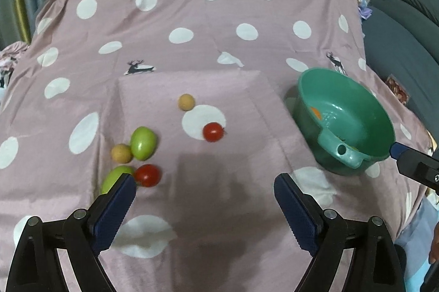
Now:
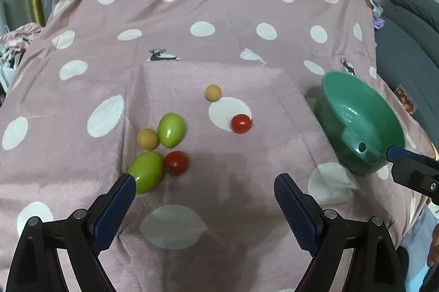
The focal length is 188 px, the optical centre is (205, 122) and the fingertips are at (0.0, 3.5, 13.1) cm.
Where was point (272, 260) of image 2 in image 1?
[255, 267]
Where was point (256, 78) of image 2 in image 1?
[231, 83]
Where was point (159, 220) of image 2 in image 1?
[131, 230]
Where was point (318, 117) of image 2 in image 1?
[296, 119]
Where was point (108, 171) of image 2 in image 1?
[86, 186]
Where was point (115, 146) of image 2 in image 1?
[91, 162]
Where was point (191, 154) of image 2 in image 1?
[163, 166]
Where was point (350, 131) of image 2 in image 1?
[328, 134]
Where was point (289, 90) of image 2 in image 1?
[265, 93]
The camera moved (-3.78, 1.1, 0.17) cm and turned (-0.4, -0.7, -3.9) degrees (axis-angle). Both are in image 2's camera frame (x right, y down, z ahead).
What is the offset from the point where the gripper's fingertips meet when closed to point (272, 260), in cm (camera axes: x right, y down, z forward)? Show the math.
Same point in image 1: (255, 267)
Lens distortion: too large to triangulate
Depth by eye ≈ 13.8 cm
Right of the camera ≈ 6.4 cm
Down from the camera ≈ 13.4 cm
Offset = (right, down, depth) - fingertips = (6.4, 13.4, 13.8) - (0.0, 3.5, 13.1) = (6.4, 9.9, 0.7) cm
Would closing now pinch that exact spot? no
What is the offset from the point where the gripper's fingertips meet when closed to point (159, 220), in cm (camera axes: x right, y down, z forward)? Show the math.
Same point in image 1: (131, 230)
Lens distortion: too large to triangulate
Depth by eye ≈ 16.8 cm
Right of the camera ≈ -4.7 cm
Down from the camera ≈ 9.9 cm
Offset = (right, down, depth) - fingertips = (-4.7, 9.9, 16.8) - (0.0, 3.5, 13.1) = (-4.7, 6.4, 3.7) cm
Would closing now pinch that exact spot? no
